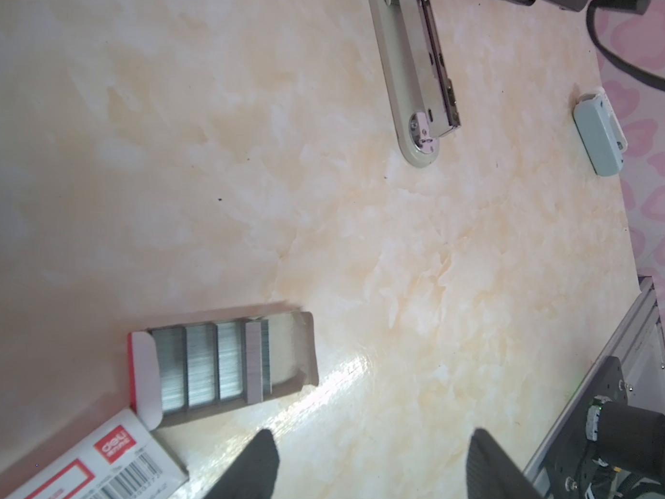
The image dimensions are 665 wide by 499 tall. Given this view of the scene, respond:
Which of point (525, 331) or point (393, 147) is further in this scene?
point (525, 331)

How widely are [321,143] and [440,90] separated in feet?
0.31

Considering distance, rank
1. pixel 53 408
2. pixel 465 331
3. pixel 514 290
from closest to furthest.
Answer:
pixel 53 408
pixel 465 331
pixel 514 290

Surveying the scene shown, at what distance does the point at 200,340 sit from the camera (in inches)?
6.15

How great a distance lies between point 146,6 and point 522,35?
353 millimetres

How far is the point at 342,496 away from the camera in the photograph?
188 mm

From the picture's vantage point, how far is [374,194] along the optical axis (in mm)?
218

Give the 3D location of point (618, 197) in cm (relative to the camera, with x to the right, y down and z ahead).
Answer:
(43.4, -7.4, 44.3)

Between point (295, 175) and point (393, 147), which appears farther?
point (393, 147)

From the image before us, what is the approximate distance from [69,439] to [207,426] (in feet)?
0.16

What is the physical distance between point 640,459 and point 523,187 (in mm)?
275

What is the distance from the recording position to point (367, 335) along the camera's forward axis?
0.676 feet

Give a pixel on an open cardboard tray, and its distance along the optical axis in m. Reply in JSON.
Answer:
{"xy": [289, 343], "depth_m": 0.181}

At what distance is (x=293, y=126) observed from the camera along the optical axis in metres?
0.19

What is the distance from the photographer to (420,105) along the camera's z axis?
24.3cm

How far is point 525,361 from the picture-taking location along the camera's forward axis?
0.29 m

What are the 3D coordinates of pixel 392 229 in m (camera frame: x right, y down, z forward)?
(0.043, -0.013, 0.223)

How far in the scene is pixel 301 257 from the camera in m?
0.19
